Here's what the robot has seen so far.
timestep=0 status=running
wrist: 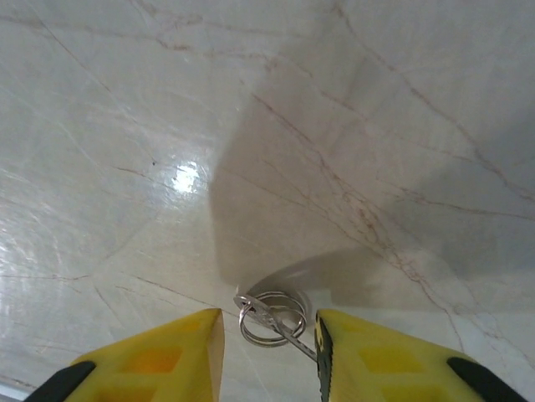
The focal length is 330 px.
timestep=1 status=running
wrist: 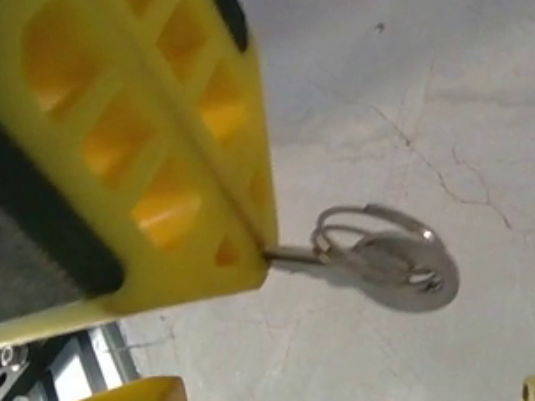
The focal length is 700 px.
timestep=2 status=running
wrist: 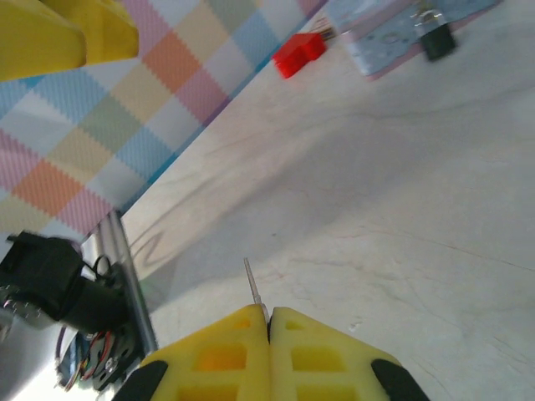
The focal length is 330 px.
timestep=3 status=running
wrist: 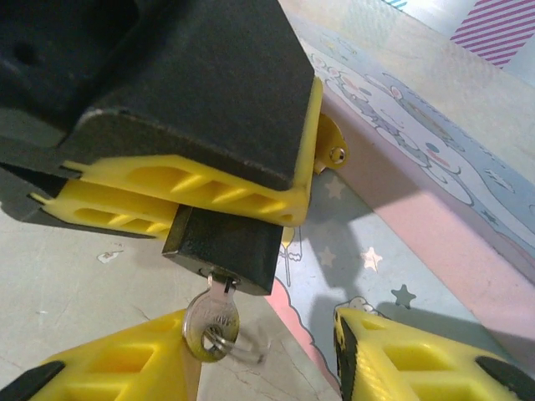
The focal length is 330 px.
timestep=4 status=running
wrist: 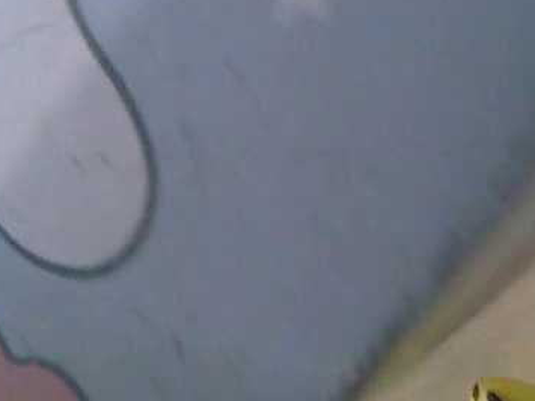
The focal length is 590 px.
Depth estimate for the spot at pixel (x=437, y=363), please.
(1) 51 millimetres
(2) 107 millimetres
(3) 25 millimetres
2
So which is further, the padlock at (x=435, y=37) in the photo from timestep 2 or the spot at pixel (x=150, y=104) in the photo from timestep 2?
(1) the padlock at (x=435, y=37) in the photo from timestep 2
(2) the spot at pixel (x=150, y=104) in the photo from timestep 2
2
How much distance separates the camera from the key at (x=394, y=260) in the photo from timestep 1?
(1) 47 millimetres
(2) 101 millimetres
2
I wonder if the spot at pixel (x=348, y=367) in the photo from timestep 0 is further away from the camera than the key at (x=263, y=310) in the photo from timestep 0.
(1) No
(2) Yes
1
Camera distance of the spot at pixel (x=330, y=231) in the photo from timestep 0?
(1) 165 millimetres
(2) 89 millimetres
2
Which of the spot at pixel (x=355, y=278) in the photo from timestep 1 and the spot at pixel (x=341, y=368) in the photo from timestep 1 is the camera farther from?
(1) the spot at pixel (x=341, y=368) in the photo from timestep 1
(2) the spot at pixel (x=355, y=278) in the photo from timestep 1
1
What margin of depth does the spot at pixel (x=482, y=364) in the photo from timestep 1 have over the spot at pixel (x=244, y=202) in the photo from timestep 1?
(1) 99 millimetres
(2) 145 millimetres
1
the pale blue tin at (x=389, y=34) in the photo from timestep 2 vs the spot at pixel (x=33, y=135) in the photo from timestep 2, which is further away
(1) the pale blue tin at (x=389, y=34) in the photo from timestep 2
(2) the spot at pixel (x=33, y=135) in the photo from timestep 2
2
